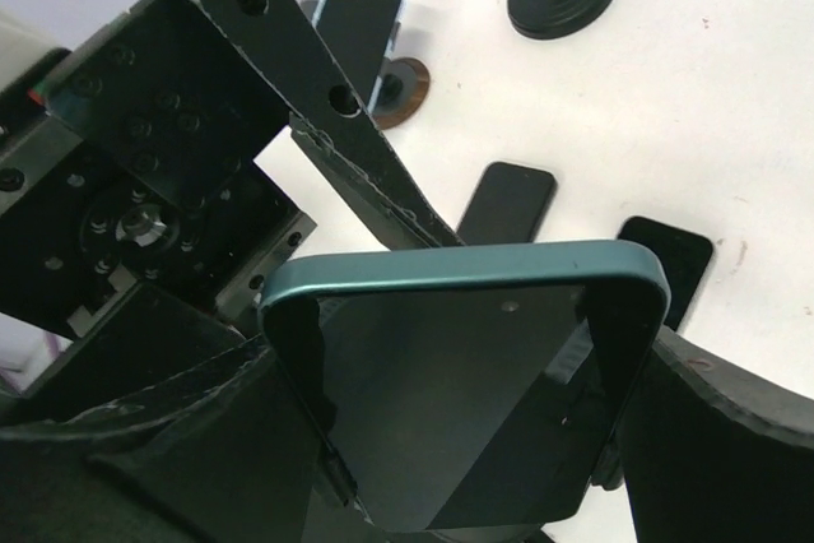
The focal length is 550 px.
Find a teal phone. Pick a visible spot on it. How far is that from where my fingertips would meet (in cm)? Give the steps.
Where the fingertips would meet: at (471, 308), depth ≈ 14.9 cm
Teal phone: at (463, 352), depth ≈ 10.2 cm
Forward = object depth − fingertip depth = 10.2 − 14.9 = -4.7 cm
Right of the fingertips ≈ -0.1 cm
Down from the fingertips ≈ 0.3 cm
Distance = √(forward² + right² + down²) = √((-4.7)² + (-0.1)² + 0.3²) = 4.7 cm
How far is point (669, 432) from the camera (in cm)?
10.1
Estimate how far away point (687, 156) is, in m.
0.430
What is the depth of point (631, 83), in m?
0.480
